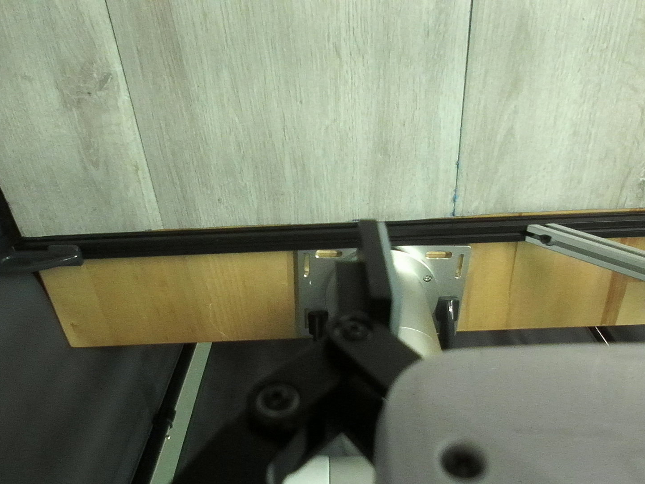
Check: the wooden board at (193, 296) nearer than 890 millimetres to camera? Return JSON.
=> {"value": true}
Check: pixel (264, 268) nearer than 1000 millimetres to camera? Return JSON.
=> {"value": true}
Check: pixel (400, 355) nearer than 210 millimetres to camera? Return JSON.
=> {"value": true}
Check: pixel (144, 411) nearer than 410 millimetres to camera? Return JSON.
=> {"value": false}
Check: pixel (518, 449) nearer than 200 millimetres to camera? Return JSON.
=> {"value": true}
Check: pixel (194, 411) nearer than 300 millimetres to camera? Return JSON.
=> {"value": false}
